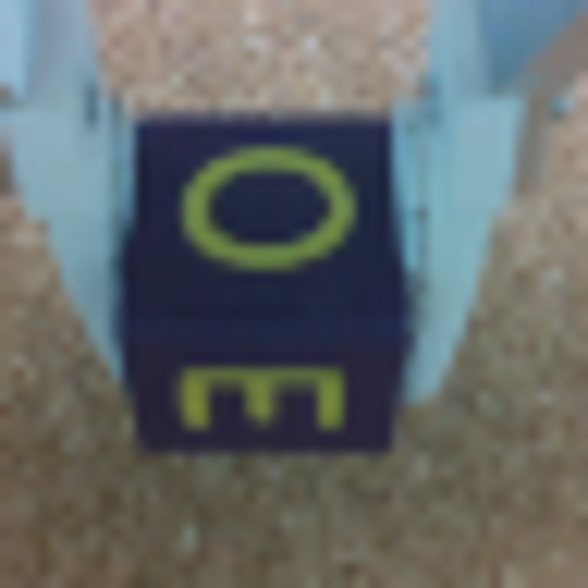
Question: Give me the range from the camera to the point at (128, 459). Measure in cm.
Answer: approx. 21.2 cm

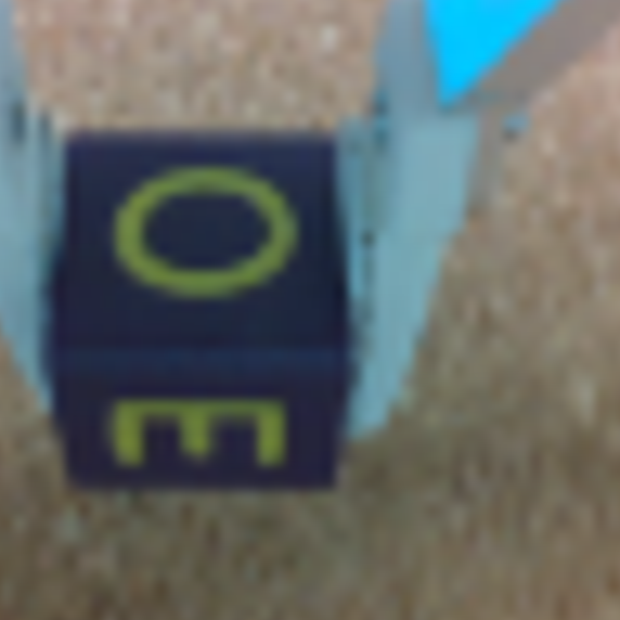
Question: Give me the range from the camera to the dark purple block near (226, 303). Measure in cm.
Answer: approx. 16.4 cm

